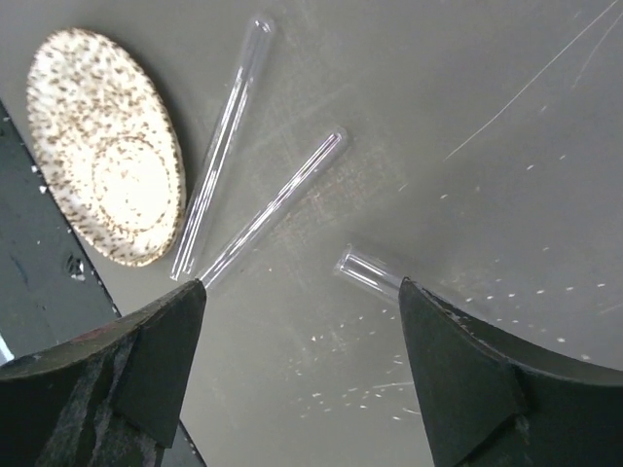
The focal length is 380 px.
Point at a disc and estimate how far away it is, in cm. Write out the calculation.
Location: (107, 164)
Opposite edges: (54, 33), (158, 258)
Size in pixels = √((158 − 54)² + (258 − 33)²) = 248 px
True size ≈ 17.3 cm
Distance = focal length × true size / size in pixels = 380 × 17.3 / 248 = 26.5 cm
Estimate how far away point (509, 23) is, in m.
0.203
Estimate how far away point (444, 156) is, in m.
0.221
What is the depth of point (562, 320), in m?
0.218
